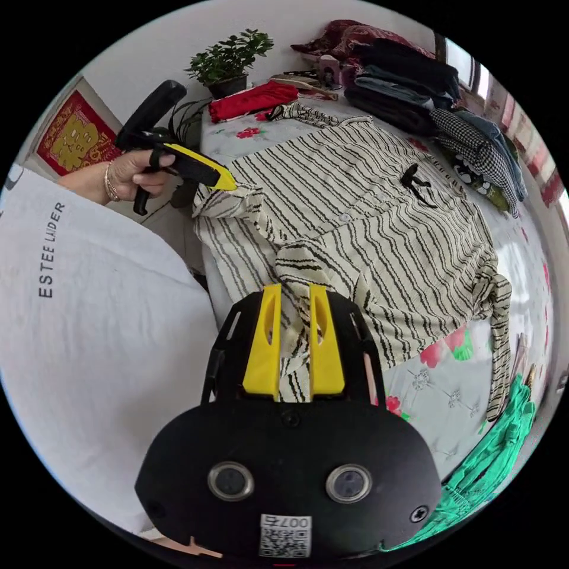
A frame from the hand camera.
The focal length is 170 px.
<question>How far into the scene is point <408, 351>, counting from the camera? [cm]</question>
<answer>22.4 cm.</answer>
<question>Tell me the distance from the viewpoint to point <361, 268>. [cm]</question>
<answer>26.7 cm.</answer>
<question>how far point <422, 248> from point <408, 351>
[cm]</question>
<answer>20.1 cm.</answer>
